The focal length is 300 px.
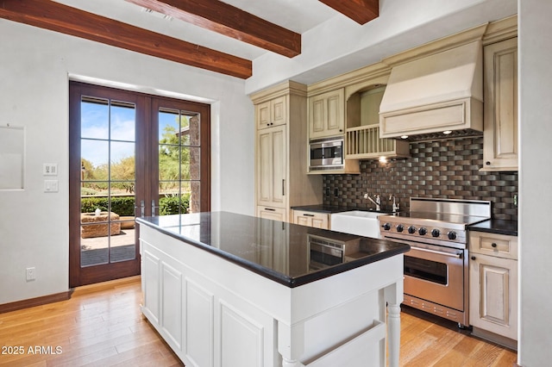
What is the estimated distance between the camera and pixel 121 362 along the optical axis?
2.07 m

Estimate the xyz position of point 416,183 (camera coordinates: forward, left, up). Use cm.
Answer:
(338, -156, 0)

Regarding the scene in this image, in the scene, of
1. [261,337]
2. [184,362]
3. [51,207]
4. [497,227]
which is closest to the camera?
[261,337]

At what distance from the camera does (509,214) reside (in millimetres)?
2705

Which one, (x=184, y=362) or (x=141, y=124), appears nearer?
(x=184, y=362)

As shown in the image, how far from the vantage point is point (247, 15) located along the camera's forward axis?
3035 mm

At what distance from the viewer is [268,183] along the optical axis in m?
4.40

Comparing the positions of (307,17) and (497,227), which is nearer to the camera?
(497,227)

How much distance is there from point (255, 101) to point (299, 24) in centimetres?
149

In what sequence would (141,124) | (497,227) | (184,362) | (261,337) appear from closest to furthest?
(261,337), (184,362), (497,227), (141,124)

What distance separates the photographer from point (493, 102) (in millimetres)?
2541

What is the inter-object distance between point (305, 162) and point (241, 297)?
118 inches

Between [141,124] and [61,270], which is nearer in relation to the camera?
[61,270]

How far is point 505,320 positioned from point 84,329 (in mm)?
3322

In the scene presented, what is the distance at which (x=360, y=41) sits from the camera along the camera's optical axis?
2.96 meters

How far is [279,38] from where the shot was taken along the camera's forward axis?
335cm

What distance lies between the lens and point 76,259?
137 inches

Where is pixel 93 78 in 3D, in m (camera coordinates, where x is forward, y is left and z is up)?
(3.41, 2.04, 1.17)

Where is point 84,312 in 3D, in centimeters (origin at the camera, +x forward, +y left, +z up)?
(287, 180, -122)

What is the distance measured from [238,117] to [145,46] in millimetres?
1572

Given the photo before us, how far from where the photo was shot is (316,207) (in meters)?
4.12

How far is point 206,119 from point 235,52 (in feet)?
3.40

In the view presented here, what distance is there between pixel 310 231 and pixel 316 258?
1.99 feet
